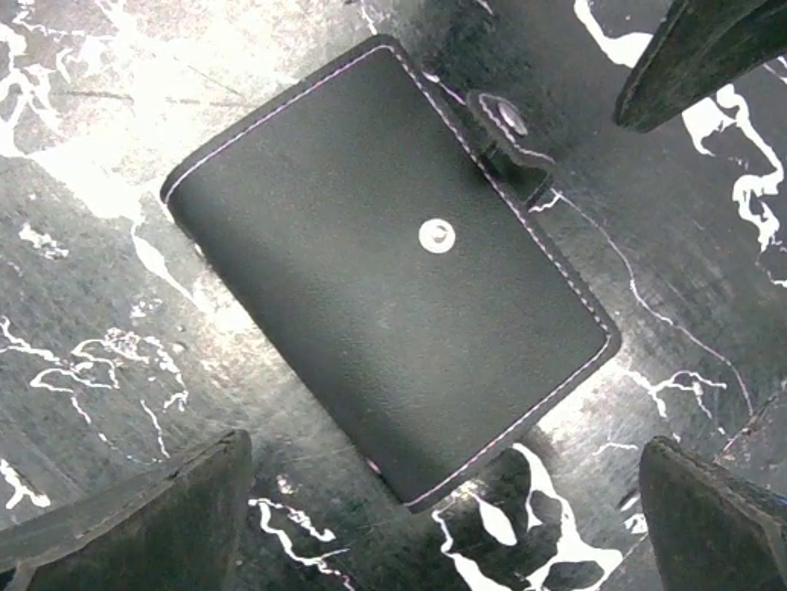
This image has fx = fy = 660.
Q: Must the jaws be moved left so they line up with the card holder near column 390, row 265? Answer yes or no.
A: Yes
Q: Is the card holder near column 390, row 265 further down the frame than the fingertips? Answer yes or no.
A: No
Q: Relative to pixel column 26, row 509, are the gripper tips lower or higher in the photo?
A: Higher
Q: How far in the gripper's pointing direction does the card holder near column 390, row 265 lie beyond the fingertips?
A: 4.4 cm
